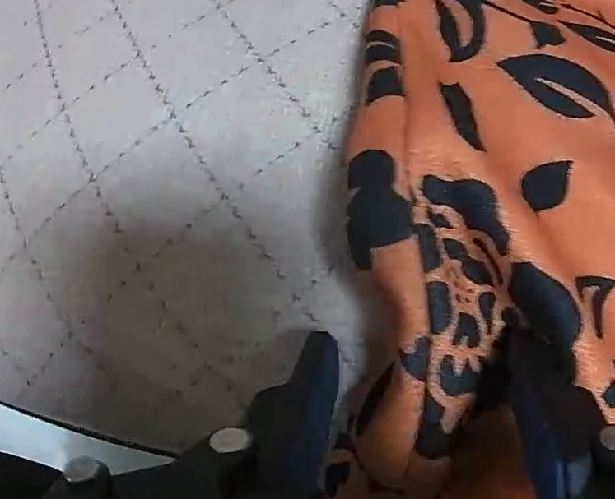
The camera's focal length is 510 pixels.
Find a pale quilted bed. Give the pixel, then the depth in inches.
(x=92, y=78), 6.7in
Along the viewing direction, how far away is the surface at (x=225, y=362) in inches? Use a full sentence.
In camera coordinates, the surface at (x=225, y=362) has a depth of 5.1in.
